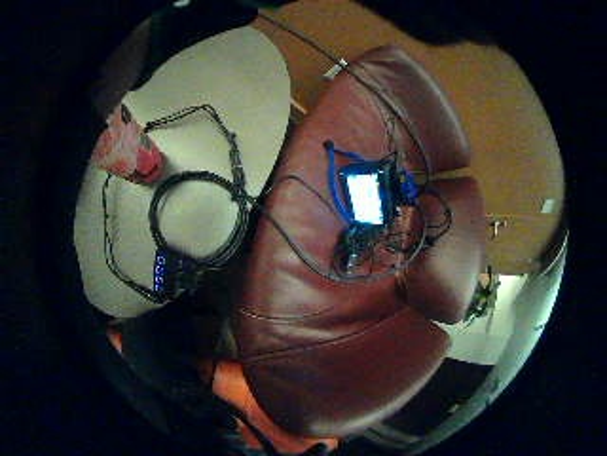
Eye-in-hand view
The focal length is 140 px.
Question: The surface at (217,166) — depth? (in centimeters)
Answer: 20.7 centimeters

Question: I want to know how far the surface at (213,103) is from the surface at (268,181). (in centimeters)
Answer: 20.0 centimeters

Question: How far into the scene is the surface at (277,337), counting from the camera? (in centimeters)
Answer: 18.4 centimeters

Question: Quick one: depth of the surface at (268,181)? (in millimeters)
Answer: 250 millimeters

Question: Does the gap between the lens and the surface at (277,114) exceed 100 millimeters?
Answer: yes

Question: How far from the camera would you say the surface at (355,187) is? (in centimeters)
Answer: 26.5 centimeters

